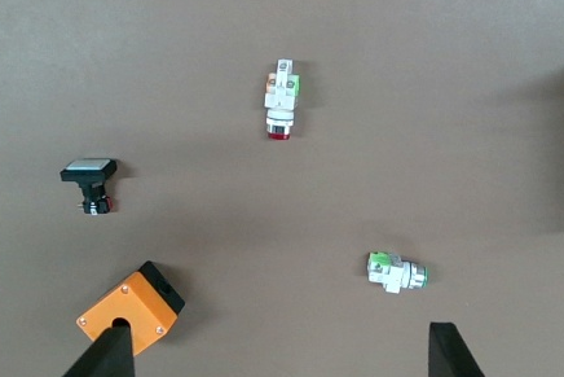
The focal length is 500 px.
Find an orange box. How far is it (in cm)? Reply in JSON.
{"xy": [130, 307], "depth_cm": 53.2}
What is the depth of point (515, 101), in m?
0.533
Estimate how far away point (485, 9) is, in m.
0.517
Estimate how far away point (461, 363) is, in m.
0.123
